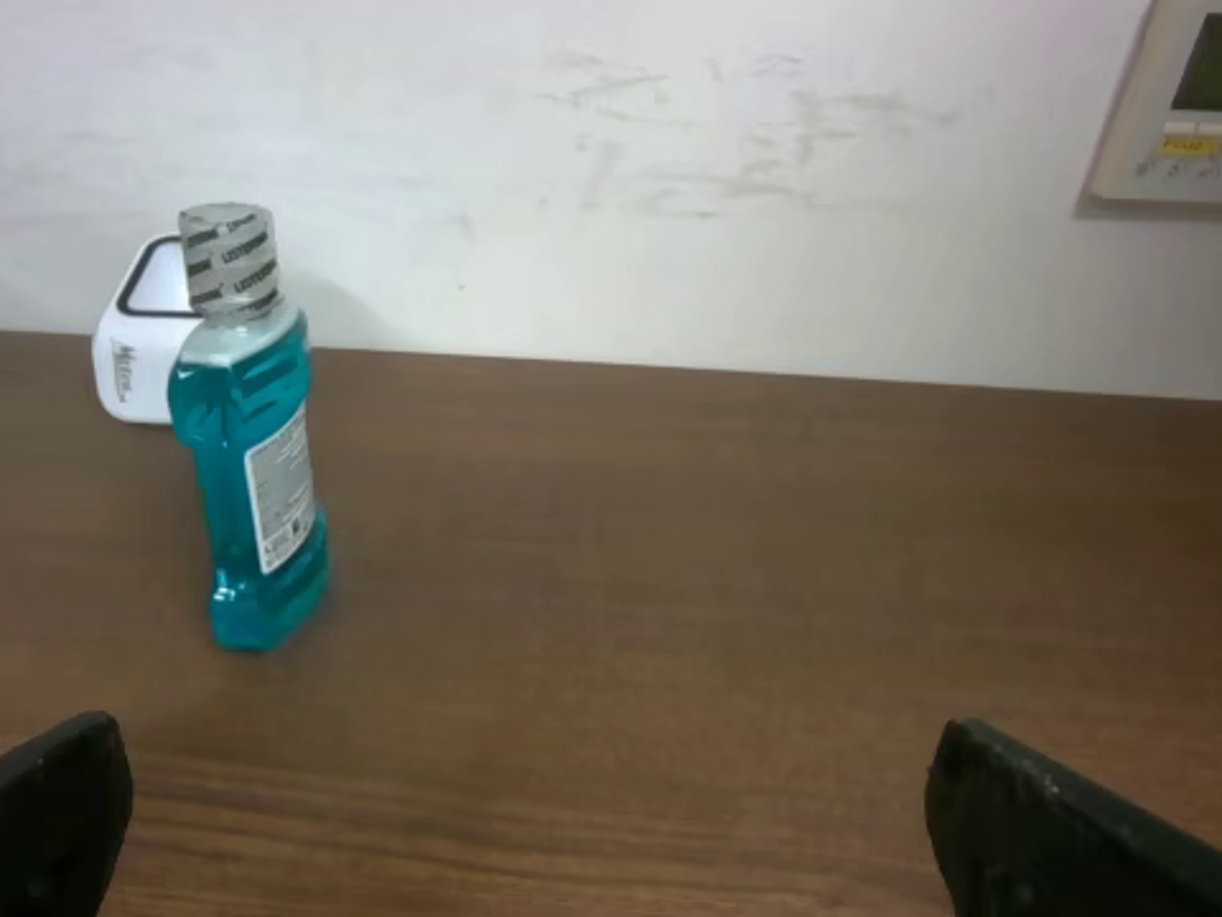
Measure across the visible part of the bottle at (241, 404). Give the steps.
Real size ≈ 17.5 cm
Edge pixels: (221, 206), (266, 647)
Apparent size = √((266 - 221)² + (647 - 206)²) = 443 px
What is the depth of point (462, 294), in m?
0.614
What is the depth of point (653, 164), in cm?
55.8
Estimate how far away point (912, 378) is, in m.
0.621
